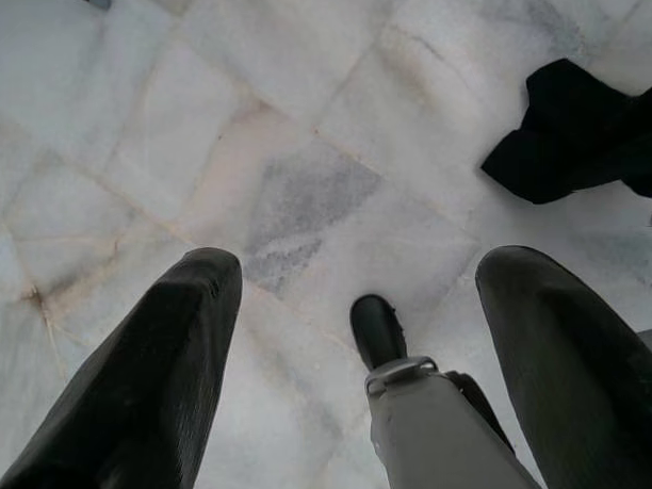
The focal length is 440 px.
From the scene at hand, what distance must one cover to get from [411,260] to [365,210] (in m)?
0.099

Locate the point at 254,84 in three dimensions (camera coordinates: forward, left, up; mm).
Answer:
(648, 107, 239)

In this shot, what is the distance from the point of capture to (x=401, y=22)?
630 millimetres

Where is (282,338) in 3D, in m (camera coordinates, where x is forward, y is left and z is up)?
(0.650, 0.064, -0.141)

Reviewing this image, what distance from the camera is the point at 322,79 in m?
0.640

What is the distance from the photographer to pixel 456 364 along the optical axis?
0.631 metres

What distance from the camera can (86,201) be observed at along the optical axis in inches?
26.59

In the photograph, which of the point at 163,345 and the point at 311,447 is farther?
the point at 311,447

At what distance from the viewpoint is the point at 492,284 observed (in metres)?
0.094

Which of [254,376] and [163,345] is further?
[254,376]

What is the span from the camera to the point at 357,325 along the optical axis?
623 mm

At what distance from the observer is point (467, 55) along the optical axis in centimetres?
62.3

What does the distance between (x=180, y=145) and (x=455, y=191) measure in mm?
417

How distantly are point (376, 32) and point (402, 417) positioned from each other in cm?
55.5

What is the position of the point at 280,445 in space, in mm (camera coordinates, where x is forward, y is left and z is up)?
(652, 68, -303)

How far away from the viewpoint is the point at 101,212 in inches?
26.51

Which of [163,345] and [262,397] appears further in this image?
[262,397]

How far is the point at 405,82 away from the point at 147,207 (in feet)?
1.412

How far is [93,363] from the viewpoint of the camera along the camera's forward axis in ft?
0.198

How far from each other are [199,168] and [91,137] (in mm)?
181

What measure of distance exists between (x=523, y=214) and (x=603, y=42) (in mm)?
272
